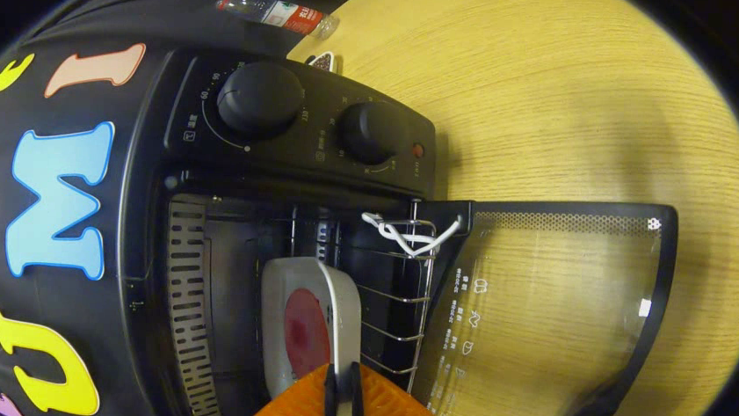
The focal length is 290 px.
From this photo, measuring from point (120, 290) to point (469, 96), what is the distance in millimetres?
240

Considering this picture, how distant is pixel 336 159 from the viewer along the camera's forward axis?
0.138m

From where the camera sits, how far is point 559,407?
98mm

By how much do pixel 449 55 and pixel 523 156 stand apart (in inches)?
4.87

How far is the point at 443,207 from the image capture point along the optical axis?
15.9 centimetres

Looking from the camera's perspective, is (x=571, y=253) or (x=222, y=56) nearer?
(x=222, y=56)

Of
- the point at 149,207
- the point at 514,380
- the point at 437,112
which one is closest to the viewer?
the point at 149,207

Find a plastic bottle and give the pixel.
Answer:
[277,14]

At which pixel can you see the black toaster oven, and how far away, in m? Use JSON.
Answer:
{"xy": [307, 135], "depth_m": 0.128}

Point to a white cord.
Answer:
[423,240]

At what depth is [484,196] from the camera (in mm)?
173

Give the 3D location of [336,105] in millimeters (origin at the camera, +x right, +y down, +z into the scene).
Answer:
(-15, -60, 138)

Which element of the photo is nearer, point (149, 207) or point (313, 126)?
point (149, 207)

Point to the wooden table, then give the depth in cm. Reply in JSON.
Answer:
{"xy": [554, 96], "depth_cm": 14.2}

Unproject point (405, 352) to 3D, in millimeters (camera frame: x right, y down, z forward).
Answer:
(24, 99, 153)

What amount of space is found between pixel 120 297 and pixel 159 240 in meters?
0.032

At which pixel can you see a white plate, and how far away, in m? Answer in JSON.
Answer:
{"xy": [346, 322], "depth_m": 0.133}

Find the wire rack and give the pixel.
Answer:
(409, 280)

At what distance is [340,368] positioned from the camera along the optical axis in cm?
11.9

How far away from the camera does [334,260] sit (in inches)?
8.43

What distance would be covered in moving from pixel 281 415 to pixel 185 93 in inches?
5.93

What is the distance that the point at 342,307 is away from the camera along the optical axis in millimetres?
135

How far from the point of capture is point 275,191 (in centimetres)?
12.5
